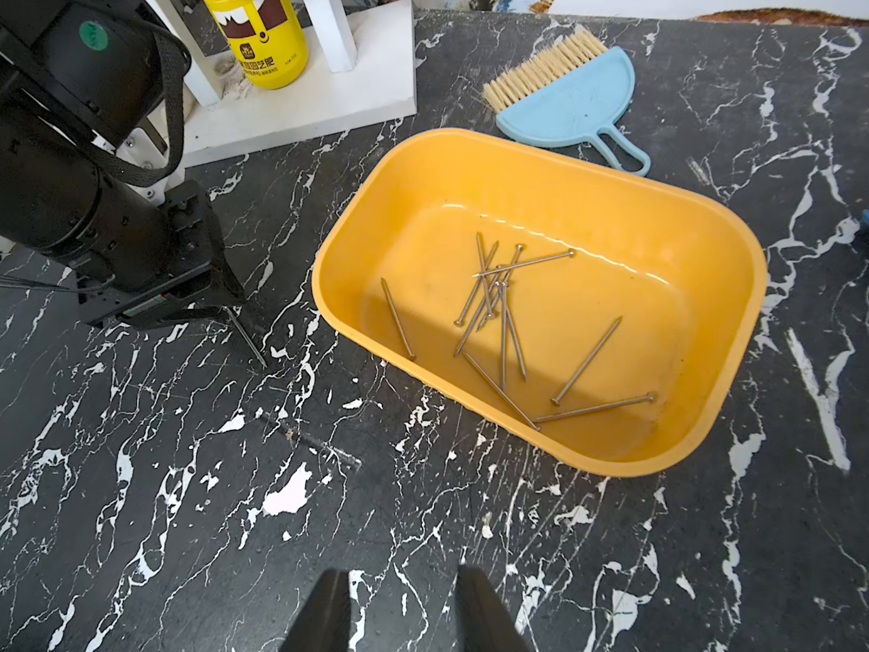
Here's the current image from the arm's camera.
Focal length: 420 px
Along the tool's pointing axis, how far past the tip is the yellow-orange storage box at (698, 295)? No need to be exact.
=> 8 inches
What direction, left or right, puts the gripper in line with the yellow-orange storage box?
=> right
